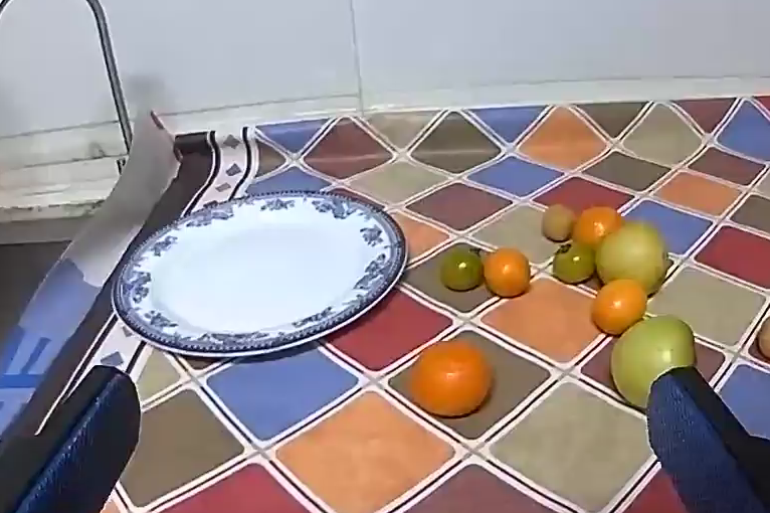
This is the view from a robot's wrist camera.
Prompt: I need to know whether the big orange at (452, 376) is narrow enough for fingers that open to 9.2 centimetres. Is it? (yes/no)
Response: yes

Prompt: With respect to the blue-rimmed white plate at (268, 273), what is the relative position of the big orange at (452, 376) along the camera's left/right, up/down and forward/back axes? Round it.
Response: right: 12 centimetres; down: 3 centimetres; back: 15 centimetres

